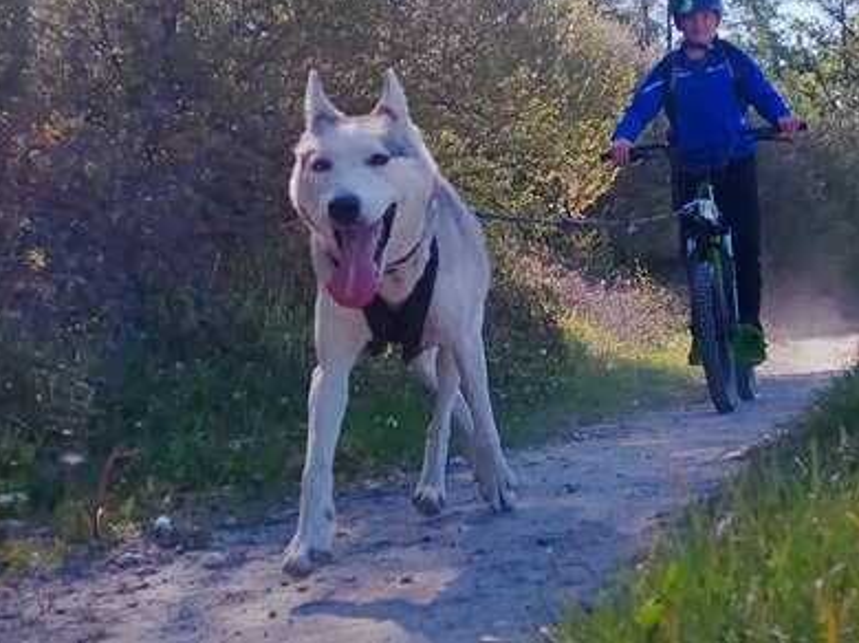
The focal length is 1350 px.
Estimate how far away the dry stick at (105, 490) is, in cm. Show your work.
Opposite edges: (131, 448), (94, 538)
Physical span ≈ 38.5 cm
Apparent span = √((131 − 94)² + (538 − 448)²) = 97 px
Distance from the camera = focal length × physical span / apparent span = 1350 × 38.5 / 97 = 535.8 cm
